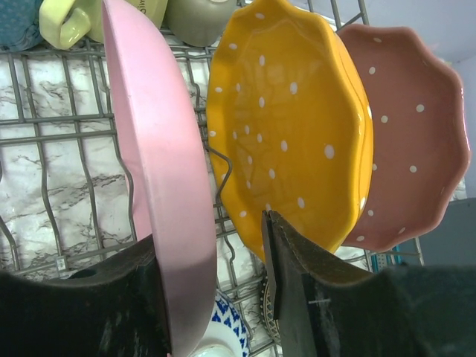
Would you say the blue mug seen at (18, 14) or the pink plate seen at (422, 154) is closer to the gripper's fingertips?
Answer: the pink plate
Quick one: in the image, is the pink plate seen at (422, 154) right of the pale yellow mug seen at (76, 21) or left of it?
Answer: right
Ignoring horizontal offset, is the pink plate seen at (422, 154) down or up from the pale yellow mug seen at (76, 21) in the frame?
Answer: down
